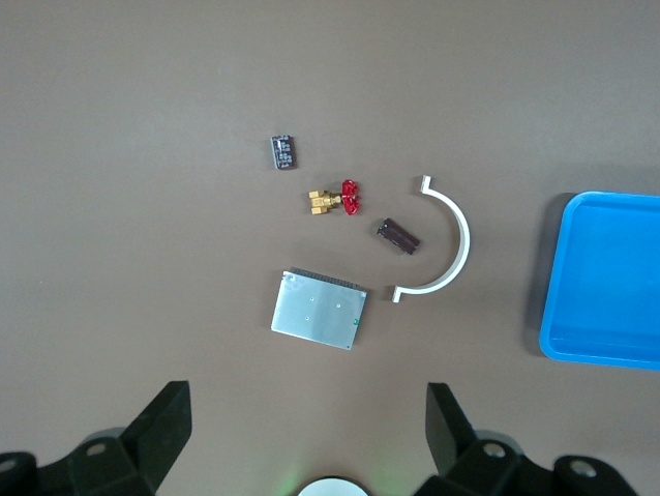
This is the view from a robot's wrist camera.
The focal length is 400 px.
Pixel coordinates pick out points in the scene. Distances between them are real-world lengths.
Q1. what is distance between the spot at pixel x=135, y=406 and the spot at pixel x=601, y=34
A rough figure will do.
A1. approximately 37 inches

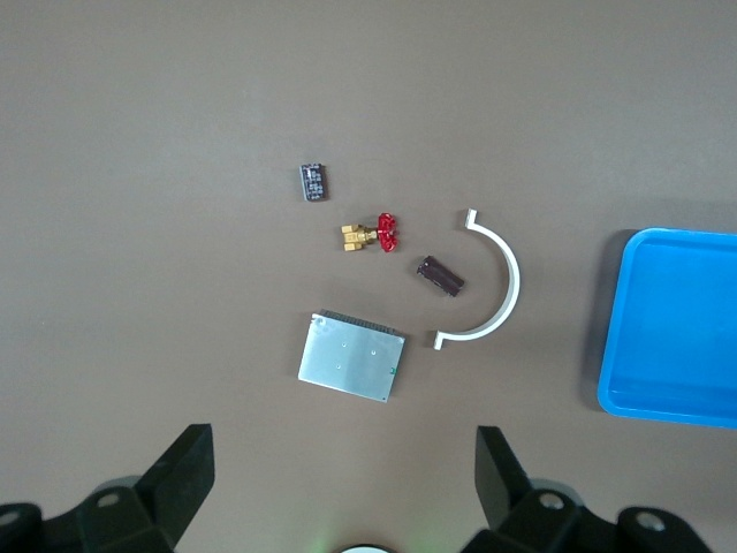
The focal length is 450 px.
Q2. what is distance between the spot at pixel x=404, y=345 and the spot at pixel x=671, y=512
A rough figure will do.
A2. approximately 19 inches

